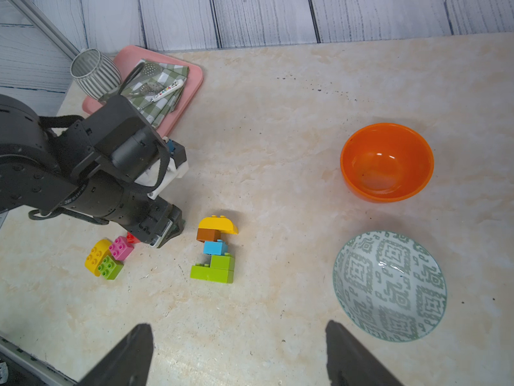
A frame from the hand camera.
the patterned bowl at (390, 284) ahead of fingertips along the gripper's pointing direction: 15.0 cm.
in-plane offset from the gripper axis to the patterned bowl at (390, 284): Right: 19.6 cm; down: 12.6 cm.
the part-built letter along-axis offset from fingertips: 21.8 cm.
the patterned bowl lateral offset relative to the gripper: Right: 19.6 cm.
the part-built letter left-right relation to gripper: Left.
